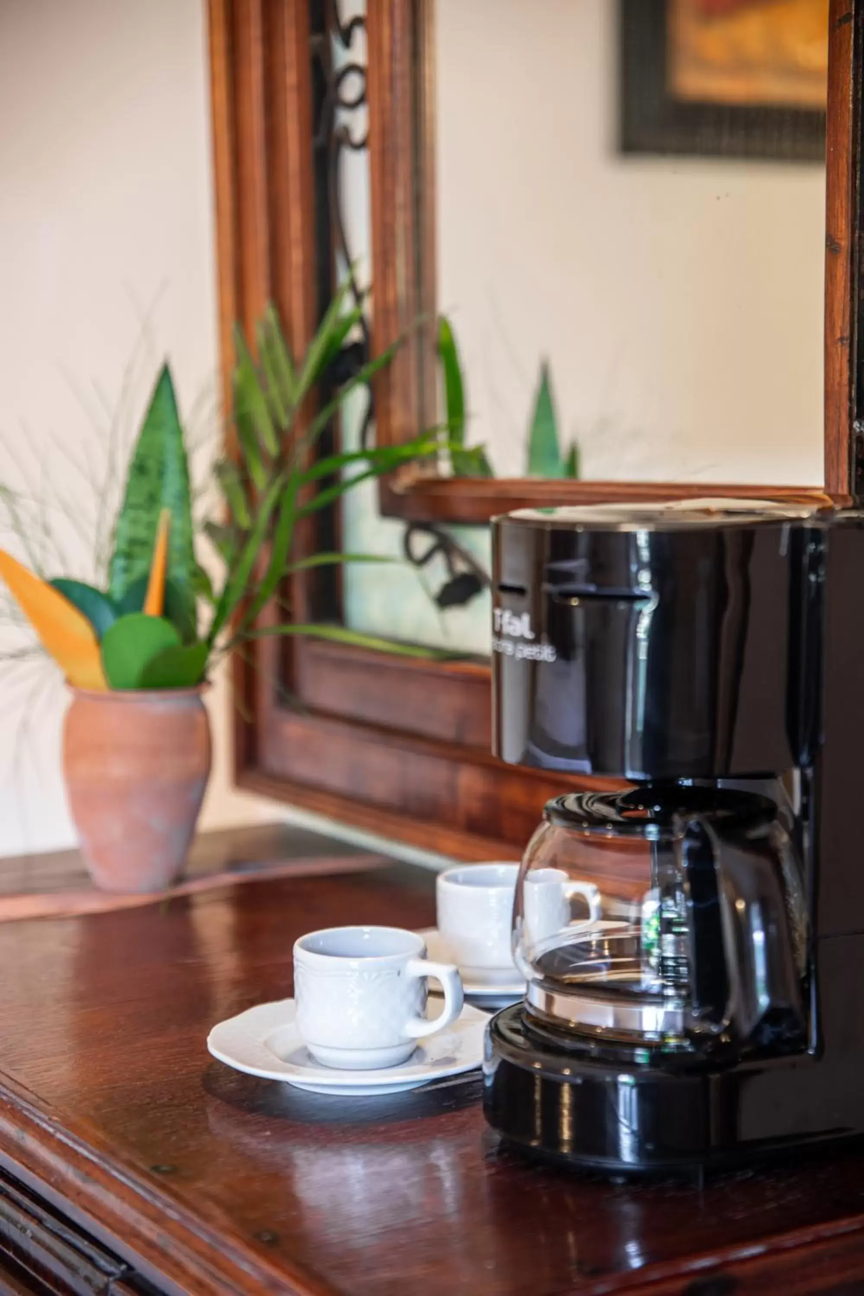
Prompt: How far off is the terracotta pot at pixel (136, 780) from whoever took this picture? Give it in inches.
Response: 69.7 in

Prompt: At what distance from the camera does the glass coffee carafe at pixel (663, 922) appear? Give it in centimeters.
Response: 128.3 cm

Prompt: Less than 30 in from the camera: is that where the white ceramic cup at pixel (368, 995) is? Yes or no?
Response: no

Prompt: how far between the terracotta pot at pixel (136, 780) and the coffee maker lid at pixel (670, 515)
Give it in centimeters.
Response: 62.9 cm

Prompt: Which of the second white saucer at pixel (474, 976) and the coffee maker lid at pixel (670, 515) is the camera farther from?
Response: the second white saucer

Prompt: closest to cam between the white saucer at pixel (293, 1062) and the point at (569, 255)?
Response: the white saucer at pixel (293, 1062)

